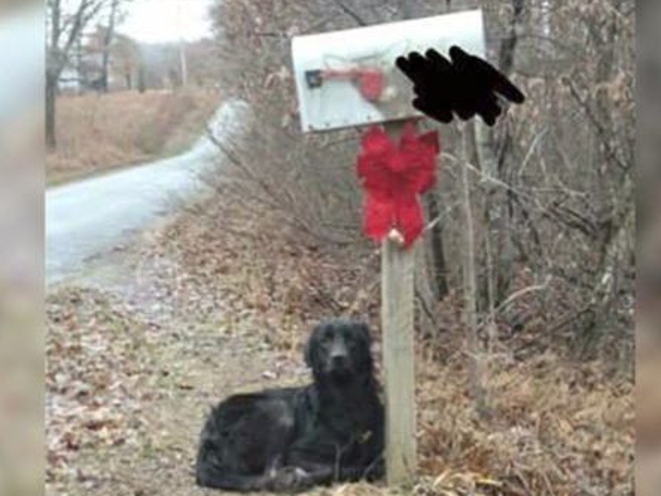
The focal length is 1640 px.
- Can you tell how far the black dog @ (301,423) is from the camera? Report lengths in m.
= 4.597
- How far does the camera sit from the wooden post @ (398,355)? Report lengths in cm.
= 458.7
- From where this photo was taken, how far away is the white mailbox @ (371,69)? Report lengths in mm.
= 4263
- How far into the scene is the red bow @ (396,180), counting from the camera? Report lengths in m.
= 4.481
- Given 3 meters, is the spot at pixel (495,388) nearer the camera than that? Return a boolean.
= false
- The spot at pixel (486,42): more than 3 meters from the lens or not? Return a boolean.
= true
